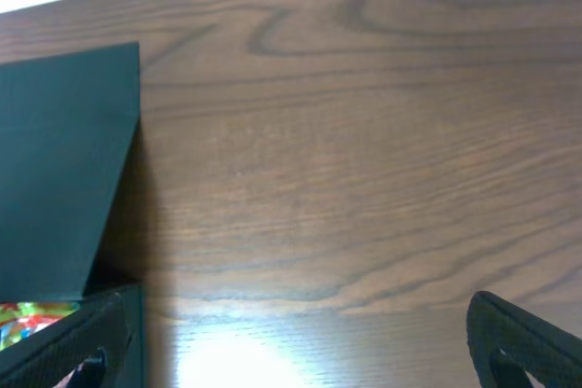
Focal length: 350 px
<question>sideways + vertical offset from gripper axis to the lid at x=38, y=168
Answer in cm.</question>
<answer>Left: 24.7 cm, down: 4.7 cm</answer>
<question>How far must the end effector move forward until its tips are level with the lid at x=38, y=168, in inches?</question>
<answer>9.5 in</answer>
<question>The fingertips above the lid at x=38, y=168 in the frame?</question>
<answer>No</answer>
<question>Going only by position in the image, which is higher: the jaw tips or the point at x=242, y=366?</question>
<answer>The jaw tips</answer>
